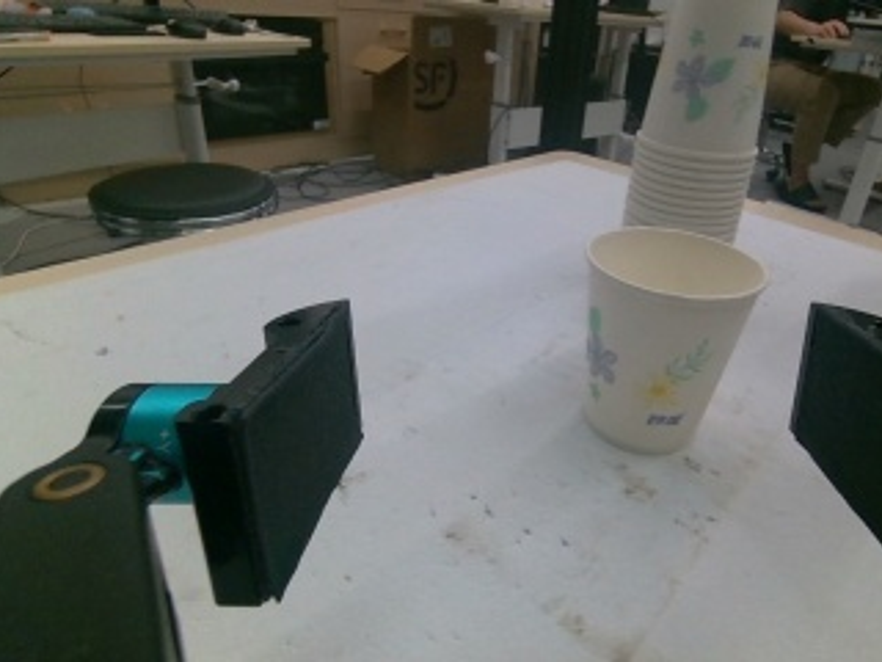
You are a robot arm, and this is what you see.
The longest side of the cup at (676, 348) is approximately 0.098 m.
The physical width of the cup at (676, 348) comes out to 0.059 m.
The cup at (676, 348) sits 0.228 m from the camera.
